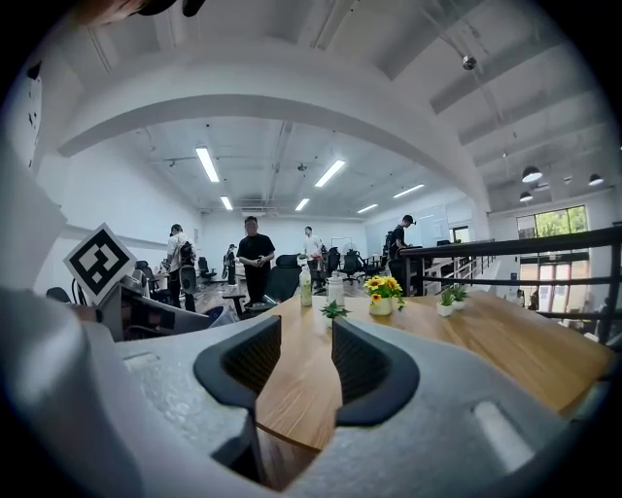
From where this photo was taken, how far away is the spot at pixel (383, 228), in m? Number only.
5.56

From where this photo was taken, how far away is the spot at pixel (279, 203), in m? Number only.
5.74

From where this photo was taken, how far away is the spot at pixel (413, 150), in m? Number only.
1.34

